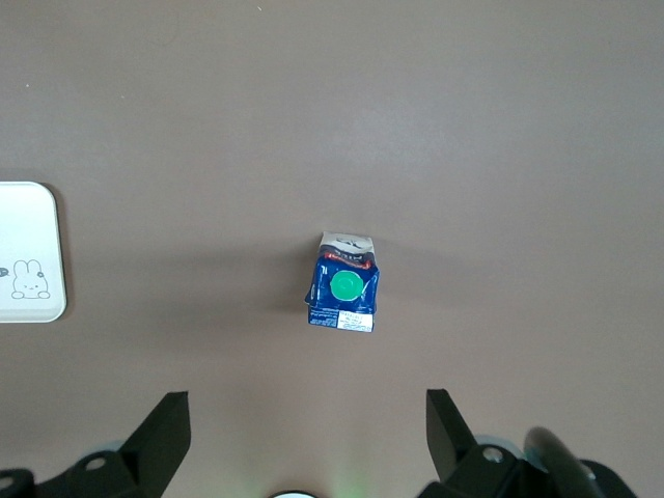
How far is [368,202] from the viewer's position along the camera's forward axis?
0.616 meters

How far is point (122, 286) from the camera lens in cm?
63.5

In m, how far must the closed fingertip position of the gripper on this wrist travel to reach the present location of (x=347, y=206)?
0.472

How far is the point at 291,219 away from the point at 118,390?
40.8 centimetres

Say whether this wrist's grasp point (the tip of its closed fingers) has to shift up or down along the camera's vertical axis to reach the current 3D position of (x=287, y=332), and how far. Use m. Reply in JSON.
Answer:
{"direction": "down", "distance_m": 0.073}

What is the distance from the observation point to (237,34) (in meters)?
0.575

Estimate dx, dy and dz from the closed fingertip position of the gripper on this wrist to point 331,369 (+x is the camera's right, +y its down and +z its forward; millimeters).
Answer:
(6, 136, 496)

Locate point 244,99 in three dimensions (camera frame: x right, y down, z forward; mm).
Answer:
(-133, -224, 590)

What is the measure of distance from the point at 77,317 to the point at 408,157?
584mm

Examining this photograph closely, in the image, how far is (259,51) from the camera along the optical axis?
0.579 metres

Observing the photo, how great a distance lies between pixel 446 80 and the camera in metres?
0.587

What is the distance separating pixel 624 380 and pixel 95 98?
95.2 centimetres

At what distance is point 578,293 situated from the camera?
64.1 centimetres

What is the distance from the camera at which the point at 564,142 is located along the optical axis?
0.603 m

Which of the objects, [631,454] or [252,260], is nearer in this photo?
[252,260]

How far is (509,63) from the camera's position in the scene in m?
0.583

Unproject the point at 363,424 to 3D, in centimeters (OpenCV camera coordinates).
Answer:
(4.9, 29.5, 67.7)

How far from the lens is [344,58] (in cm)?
58.1

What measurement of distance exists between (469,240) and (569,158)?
7.61 inches

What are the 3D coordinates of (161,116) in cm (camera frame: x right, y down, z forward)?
(-25.8, -19.9, 59.4)

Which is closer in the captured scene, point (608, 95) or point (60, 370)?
point (608, 95)

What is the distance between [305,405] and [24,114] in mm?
624

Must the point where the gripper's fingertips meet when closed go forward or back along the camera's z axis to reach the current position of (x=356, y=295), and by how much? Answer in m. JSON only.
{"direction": "forward", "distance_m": 0.261}

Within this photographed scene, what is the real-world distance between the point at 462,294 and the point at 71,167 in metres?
0.636

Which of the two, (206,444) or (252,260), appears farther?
(206,444)
